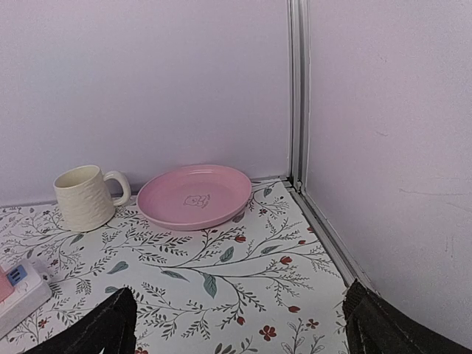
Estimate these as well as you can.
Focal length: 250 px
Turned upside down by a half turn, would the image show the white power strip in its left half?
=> No
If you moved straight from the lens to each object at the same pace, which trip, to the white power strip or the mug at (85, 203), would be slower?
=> The mug
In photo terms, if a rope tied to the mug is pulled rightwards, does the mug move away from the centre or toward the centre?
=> Toward the centre
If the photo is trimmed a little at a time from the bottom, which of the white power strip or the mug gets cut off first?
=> The white power strip
